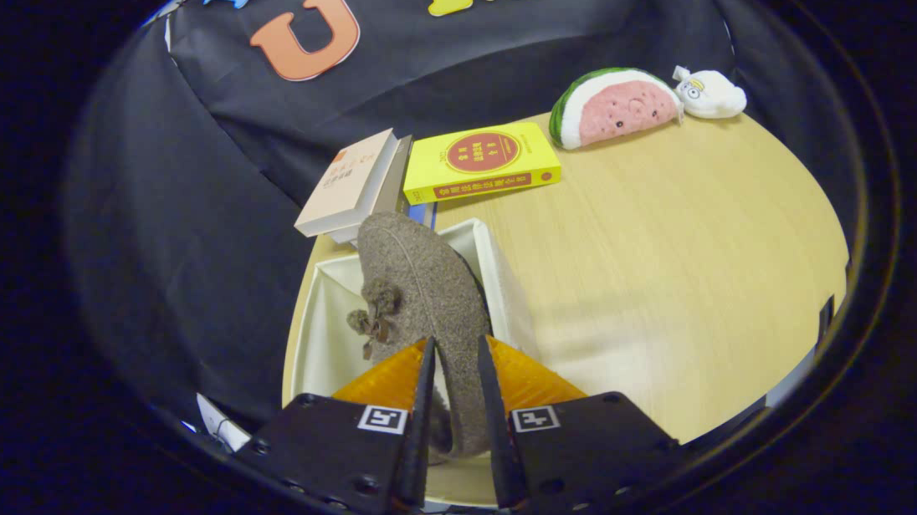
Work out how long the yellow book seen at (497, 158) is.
268 millimeters.
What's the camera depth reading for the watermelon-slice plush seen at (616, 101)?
391 millimeters.
